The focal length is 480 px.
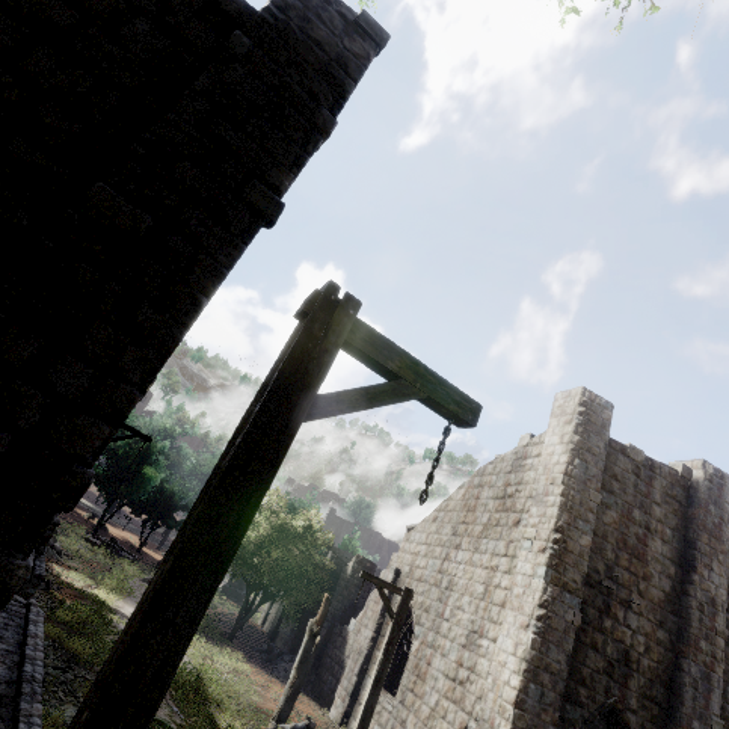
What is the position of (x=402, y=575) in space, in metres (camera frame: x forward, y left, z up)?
(21.48, -1.60, -9.03)

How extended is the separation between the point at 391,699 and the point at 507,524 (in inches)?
311

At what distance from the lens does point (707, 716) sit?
13.9 meters

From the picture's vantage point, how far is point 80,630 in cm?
1552

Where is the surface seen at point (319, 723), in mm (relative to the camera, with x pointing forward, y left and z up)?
(18302, 1647, -12850)

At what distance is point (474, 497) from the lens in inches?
757

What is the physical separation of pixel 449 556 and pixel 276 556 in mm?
10116

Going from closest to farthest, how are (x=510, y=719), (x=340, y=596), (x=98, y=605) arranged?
1. (x=510, y=719)
2. (x=98, y=605)
3. (x=340, y=596)

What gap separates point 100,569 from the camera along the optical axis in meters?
28.3

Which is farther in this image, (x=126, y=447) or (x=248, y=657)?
(x=126, y=447)

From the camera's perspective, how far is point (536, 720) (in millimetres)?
12368

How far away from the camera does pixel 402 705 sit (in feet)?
55.9

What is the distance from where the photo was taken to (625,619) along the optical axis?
14351 mm

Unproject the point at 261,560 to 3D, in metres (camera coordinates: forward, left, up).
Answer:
(26.47, 5.49, -10.36)

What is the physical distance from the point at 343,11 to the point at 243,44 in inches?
65.8

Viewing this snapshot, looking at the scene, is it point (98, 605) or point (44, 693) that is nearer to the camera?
point (44, 693)

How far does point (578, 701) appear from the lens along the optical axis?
13271 mm

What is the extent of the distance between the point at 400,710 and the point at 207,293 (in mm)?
17733

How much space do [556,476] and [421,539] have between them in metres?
8.57

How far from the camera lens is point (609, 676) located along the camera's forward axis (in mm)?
13724

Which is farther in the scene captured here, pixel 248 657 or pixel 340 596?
pixel 340 596

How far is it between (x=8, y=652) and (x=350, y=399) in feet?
30.3

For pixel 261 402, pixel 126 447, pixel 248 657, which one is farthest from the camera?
pixel 126 447
